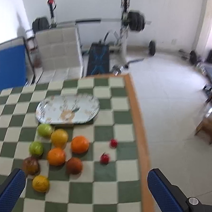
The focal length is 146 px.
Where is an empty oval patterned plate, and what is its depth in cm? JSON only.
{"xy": [67, 109], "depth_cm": 63.2}
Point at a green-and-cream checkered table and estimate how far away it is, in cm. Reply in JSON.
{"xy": [110, 194], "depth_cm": 43.7}
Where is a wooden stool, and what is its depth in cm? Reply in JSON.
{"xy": [209, 130], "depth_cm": 109.4}
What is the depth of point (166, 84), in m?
1.750
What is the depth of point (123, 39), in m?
1.839
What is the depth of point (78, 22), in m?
1.575
